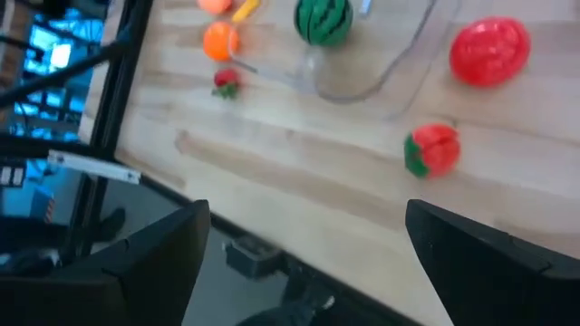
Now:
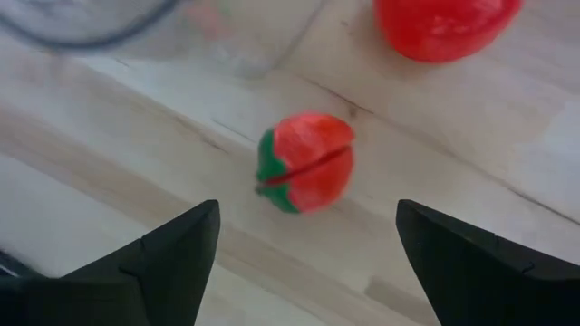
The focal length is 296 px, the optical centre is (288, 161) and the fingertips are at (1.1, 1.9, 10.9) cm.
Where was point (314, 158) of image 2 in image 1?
[433, 141]
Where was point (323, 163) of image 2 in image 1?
[439, 144]
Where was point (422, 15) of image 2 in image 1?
[477, 65]
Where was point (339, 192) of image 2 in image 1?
[453, 164]
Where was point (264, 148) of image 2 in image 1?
[407, 143]
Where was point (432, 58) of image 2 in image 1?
[491, 84]
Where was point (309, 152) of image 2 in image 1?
[430, 139]
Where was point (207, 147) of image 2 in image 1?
[375, 161]
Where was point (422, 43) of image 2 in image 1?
[481, 78]
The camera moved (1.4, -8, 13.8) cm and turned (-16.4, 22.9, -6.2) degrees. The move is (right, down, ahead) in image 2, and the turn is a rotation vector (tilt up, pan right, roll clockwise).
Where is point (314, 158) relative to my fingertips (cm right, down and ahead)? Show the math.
Same point in image 1: (433, 141)
Lens distortion: small
Without the rotation = (433, 141) rotated by (16.4, -22.9, 6.2) degrees = (314, 67)
Parallax in y = 67 - 158 = -91 px
Pixels from centre = 67 - 161 = -94 px
Depth = (focal length × move down - pixels from centre × move ahead) / parallax = (296 × (-8) - (-94) × 13.8) / (-91) = (-2368 - (-1297.2)) / (-91) = -1070.8 / (-91) = 11.8 cm
Right of the camera = (x - centre x) × depth / focal length = (314 - 288) × 11.8 / 296 = 1.0 cm
Down from the camera = (y - centre y) × depth / focal length = (158 - 161) × 11.8 / 296 = -0.1 cm
Offset = (right, down, depth) - fingertips = (1.0, -0.1, 11.8) - (1.1, 1.9, 10.9) = (-0.1, -2.0, 0.9) cm
Between the fingers? no
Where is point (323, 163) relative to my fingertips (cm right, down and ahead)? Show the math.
Same point in image 1: (439, 144)
Lens distortion: small
Without the rotation = (439, 144) rotated by (16.4, -22.9, 6.2) degrees = (318, 71)
Parallax in y = 71 - 163 = -92 px
Pixels from centre = 71 - 161 = -90 px
Depth = (focal length × move down - pixels from centre × move ahead) / parallax = (296 × (-8) - (-90) × 13.8) / (-92) = (-2368 - (-1242)) / (-92) = -1126 / (-92) = 12.2 cm
Right of the camera = (x - centre x) × depth / focal length = (323 - 288) × 12.2 / 296 = 1.4 cm
Down from the camera = (y - centre y) × depth / focal length = (163 - 161) × 12.2 / 296 = 0.1 cm
Offset = (right, down, depth) - fingertips = (1.4, 0.1, 12.2) - (1.1, 1.9, 10.9) = (0.3, -1.8, 1.3) cm
Between the fingers? no
